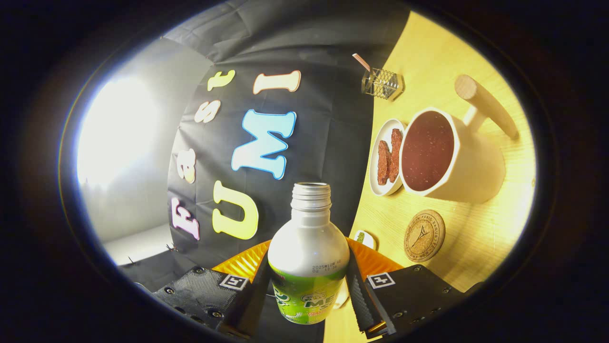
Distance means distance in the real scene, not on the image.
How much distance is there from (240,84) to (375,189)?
950 mm

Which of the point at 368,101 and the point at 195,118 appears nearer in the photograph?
the point at 368,101

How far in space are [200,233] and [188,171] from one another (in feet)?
1.454

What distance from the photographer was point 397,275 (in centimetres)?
6.1

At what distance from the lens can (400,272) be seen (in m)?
0.064

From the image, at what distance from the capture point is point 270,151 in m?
0.655

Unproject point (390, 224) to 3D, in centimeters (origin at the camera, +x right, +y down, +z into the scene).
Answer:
(17.1, 11.2, 28.2)

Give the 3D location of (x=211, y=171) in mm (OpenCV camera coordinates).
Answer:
(-518, -38, 713)

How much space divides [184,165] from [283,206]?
0.737 metres

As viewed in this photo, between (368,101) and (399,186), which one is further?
(368,101)

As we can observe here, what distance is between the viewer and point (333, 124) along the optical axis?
0.622m

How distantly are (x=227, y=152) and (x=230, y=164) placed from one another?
7.6 centimetres

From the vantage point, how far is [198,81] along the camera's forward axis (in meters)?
0.801

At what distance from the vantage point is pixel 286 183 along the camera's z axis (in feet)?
2.113

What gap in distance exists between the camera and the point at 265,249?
4.54 inches

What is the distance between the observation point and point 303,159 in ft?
2.085

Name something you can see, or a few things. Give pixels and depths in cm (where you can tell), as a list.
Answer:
- bottle [308, 247]: 9.3 cm
- faceted glass [382, 83]
- round cork coaster [425, 235]: 16.0 cm
- wooden tabletop [476, 233]
- pale cup [452, 155]

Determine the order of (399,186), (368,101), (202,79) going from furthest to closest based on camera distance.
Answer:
(202,79) → (368,101) → (399,186)
